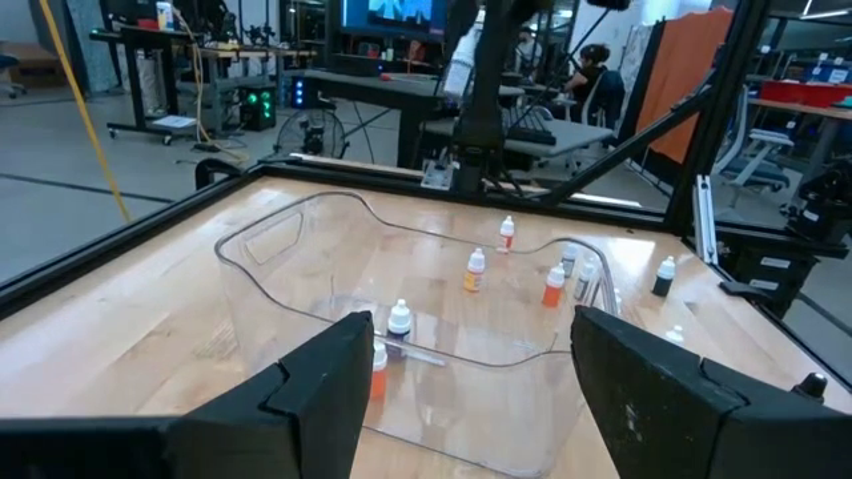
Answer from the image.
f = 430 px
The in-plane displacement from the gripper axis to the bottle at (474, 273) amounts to 4 cm to the right and 15 cm down.
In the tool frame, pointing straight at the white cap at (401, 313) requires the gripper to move down.
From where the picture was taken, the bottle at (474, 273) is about 51 cm away.
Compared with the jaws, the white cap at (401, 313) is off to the left.
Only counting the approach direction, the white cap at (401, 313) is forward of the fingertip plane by 21 cm.
